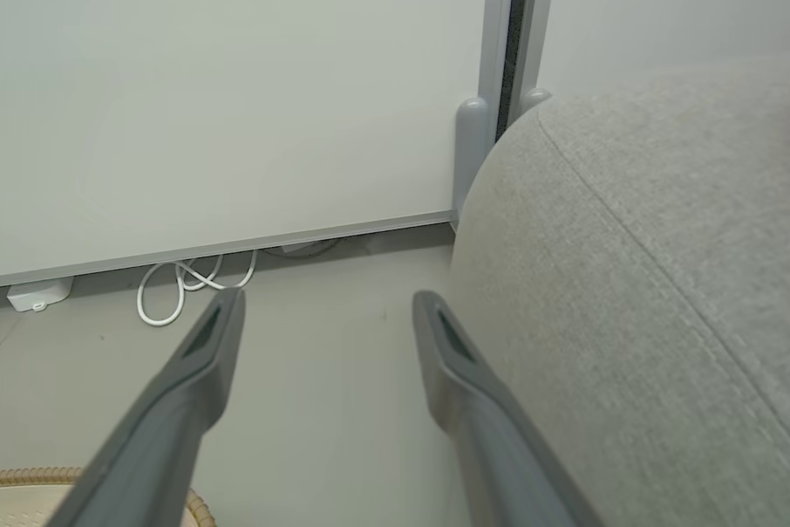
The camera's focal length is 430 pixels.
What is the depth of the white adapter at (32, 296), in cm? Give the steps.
Actual size ~ 9.8 cm
Endpoints: (8, 300), (69, 291)
Size in pixels = sqrt((69 - 8)**2 + (300 - 291)**2) = 62 px
Depth = focal length * actual size / size in pixels = 430 * 9.8 / 62 = 68.0 cm
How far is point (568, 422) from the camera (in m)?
0.168
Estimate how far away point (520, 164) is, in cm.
25.6
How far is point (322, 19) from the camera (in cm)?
46.3
